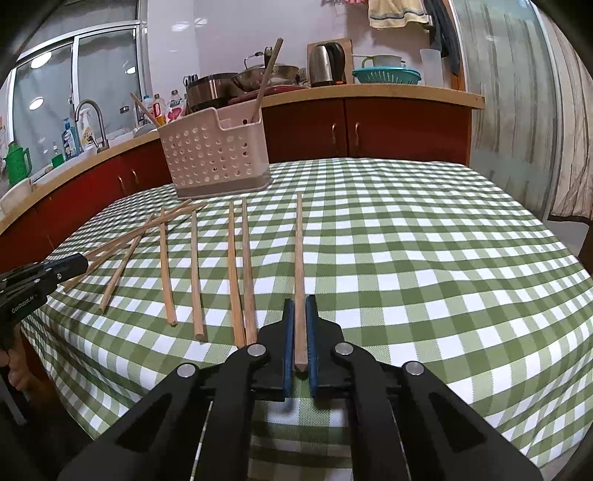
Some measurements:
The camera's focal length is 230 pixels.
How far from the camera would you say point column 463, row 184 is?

295 mm

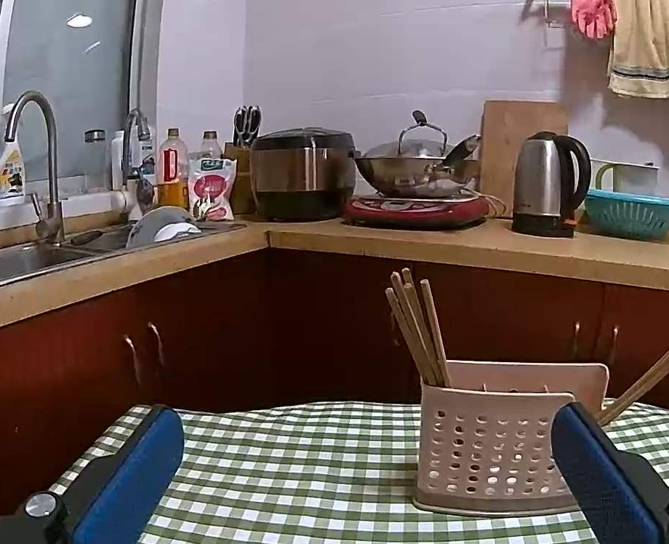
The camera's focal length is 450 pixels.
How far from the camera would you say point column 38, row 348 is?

559 mm

